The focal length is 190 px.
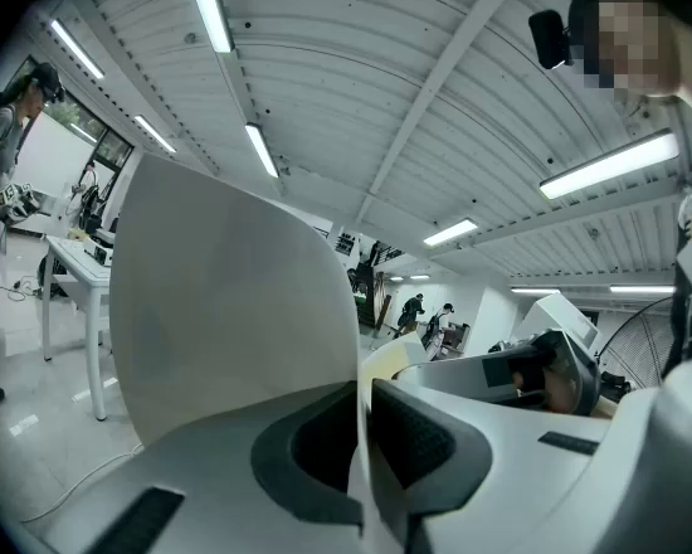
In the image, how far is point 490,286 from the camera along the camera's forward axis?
385.6 centimetres

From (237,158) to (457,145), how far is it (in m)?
3.994

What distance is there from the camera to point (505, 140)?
1210 mm

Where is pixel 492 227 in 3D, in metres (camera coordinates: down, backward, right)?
(-0.840, -2.537, 2.357)

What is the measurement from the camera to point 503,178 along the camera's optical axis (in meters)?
1.610

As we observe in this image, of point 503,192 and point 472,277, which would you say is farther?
point 472,277

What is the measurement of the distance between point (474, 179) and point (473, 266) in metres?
3.015

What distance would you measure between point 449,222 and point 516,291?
237.2 cm

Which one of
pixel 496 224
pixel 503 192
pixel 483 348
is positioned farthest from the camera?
pixel 483 348

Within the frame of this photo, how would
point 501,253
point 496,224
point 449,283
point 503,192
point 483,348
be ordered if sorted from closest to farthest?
point 503,192
point 496,224
point 501,253
point 483,348
point 449,283

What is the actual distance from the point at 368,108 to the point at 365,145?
0.565 metres

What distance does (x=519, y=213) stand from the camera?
1939 millimetres

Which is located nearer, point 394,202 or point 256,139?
point 256,139

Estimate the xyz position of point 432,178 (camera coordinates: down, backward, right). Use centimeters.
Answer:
(-134.3, -224.4, 112.9)

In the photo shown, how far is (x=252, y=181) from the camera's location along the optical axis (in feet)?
14.210

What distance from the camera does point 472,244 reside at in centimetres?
302.6

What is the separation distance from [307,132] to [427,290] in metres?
4.986

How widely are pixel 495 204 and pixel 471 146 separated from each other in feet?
3.292

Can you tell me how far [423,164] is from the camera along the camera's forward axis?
2.081 metres

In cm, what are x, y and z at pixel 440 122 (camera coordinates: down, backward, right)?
(-151.1, -142.3, 87.9)

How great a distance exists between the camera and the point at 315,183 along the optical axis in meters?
3.611

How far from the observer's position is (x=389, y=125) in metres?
1.729

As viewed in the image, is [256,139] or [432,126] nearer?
[432,126]
